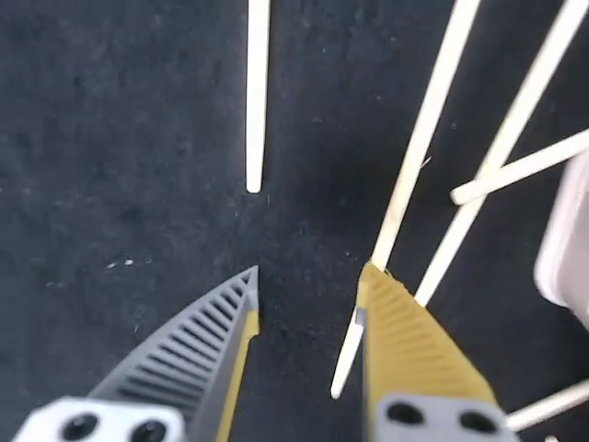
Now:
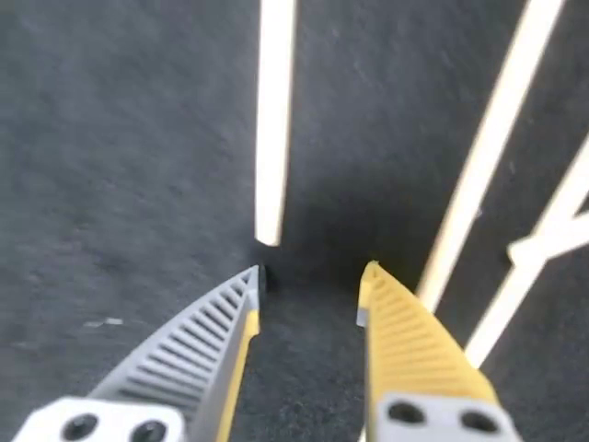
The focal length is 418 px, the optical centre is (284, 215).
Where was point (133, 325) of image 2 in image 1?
[147, 265]
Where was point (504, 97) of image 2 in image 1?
[443, 65]
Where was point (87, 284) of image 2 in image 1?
[107, 232]
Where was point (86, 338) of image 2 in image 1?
[108, 277]
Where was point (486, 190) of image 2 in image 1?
[431, 143]
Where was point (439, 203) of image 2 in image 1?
[394, 156]
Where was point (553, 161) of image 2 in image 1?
[486, 117]
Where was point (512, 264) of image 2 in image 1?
[457, 206]
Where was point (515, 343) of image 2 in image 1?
[463, 271]
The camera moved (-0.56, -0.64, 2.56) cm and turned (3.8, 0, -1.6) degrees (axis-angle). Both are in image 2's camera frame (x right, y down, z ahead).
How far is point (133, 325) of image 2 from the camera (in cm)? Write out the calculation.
Same point in image 1: (147, 265)
Lens distortion: small
With the camera's turn undone = (147, 265) rotated by (-3.8, 0, 1.6) degrees = (144, 289)
Parallax in y = 289 - 325 = -36 px
Pixels from centre = 289 - 215 = 74 px
Depth = (focal length * move down - pixels from centre * move ahead) / parallax = (418 * (-0.64) - 74 * 2.56) / (-36) = (-267.52 - 189.44) / (-36) = -456.96 / (-36) = 12.7 cm
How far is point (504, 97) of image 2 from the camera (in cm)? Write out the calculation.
Same point in image 1: (443, 65)
Lens distortion: small
With the camera's turn undone = (443, 65) rotated by (-3.8, 0, 1.6) degrees = (443, 100)
Parallax in x = 443 - 504 = -61 px
Pixels from centre = 443 - 284 = 159 px
Depth = (focal length * move right - pixels from centre * move ahead) / parallax = (418 * (-0.56) - 159 * 2.56) / (-61) = (-234.08 - 407.04) / (-61) = -641.12 / (-61) = 10.5 cm
